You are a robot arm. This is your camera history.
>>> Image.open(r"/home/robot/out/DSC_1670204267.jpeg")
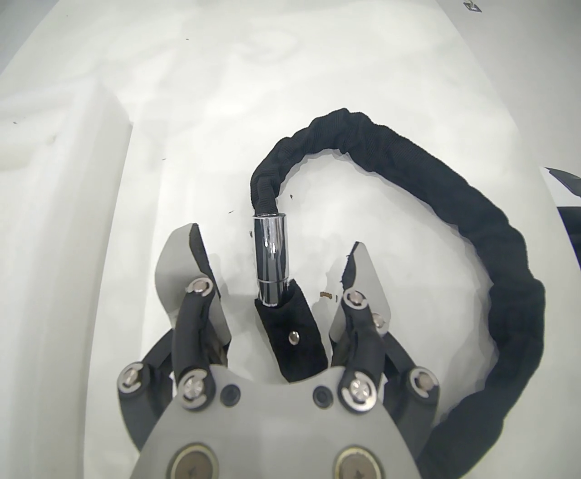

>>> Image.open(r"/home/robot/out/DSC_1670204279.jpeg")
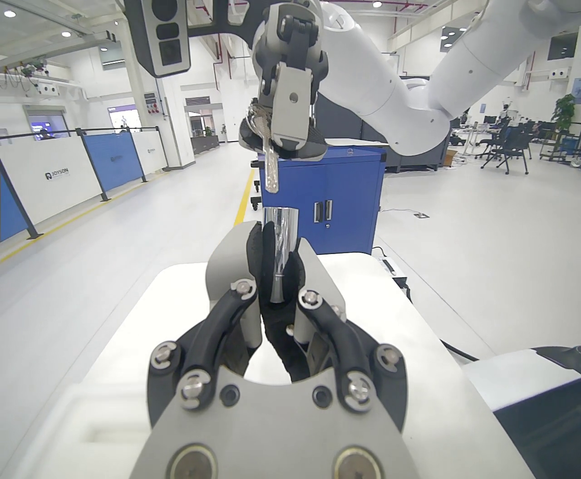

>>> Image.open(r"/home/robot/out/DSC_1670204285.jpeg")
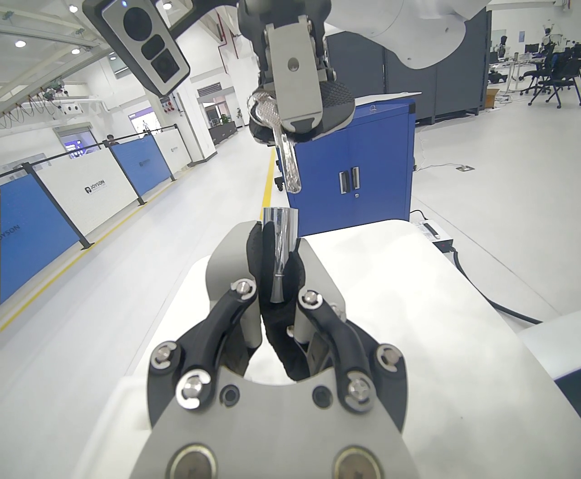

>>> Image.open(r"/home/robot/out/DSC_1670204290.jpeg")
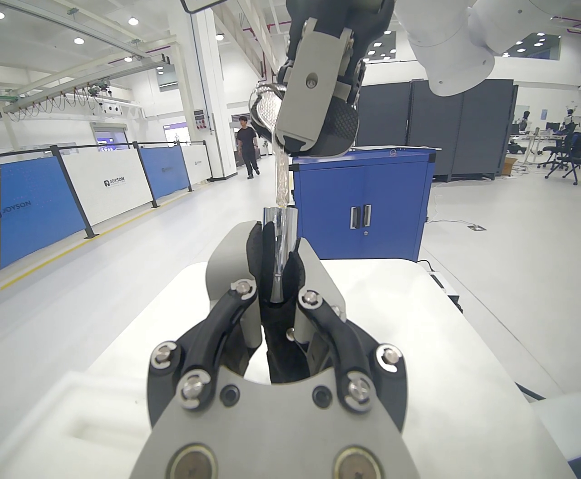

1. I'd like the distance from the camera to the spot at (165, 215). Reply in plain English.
That's 348.6 cm.
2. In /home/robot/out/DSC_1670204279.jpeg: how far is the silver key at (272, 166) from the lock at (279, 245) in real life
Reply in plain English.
~5.1 cm
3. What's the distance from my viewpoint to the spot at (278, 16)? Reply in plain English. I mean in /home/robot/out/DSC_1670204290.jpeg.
Estimated at 508.8 cm.
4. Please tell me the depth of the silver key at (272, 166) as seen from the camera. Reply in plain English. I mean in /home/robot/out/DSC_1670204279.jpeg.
12.9 cm, roughly.
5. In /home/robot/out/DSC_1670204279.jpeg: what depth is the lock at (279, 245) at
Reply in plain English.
I'd say 10.8 cm.
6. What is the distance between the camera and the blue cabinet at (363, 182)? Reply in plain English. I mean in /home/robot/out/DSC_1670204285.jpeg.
Its depth is about 105.7 cm.
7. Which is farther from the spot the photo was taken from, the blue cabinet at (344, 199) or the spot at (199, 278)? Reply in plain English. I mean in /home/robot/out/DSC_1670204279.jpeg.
The more distant is the blue cabinet at (344, 199).
